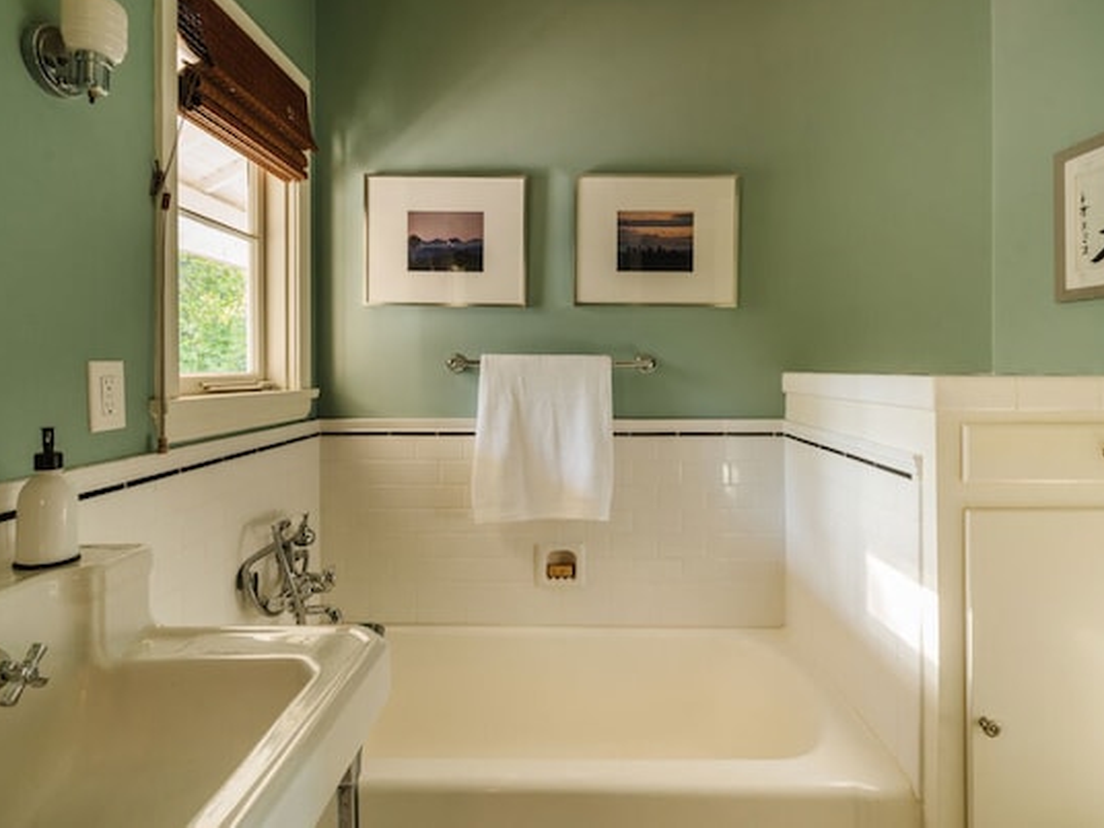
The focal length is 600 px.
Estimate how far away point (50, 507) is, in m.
0.756
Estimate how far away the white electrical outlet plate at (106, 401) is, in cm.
100.6
